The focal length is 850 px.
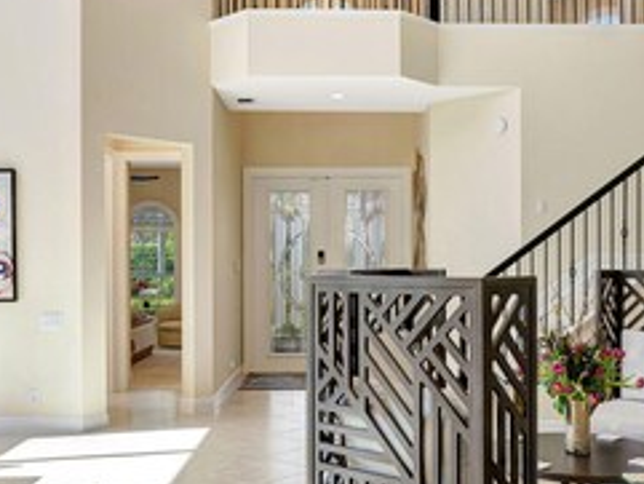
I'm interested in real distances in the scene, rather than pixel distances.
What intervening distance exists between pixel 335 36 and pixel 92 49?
2.04 metres

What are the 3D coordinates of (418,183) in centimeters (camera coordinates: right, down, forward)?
(110, -66, 962)

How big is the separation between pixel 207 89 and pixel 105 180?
1318mm

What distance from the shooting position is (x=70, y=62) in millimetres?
6711

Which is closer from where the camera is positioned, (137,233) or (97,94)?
(97,94)

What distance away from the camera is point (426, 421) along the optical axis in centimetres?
279

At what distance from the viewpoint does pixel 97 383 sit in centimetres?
679

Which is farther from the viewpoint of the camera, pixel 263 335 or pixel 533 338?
pixel 263 335

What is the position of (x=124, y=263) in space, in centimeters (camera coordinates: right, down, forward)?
(-197, 22, 859)

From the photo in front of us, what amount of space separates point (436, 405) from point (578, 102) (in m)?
5.71

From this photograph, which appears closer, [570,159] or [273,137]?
[570,159]

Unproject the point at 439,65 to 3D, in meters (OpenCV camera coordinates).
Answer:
(1.09, -1.61, 7.85)

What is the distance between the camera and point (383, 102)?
8647 mm

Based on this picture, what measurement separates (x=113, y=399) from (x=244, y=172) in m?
3.56

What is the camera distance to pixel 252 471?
17.9ft

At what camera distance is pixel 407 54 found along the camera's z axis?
24.5ft

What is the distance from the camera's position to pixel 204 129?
298 inches

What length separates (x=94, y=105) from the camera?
6815 millimetres

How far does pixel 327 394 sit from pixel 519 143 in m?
5.17

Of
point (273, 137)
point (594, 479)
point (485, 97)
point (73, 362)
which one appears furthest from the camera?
point (273, 137)

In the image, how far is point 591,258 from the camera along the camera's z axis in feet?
23.0

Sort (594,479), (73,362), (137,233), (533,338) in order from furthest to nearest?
(137,233) → (73,362) → (594,479) → (533,338)

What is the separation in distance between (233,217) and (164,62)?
2.52m
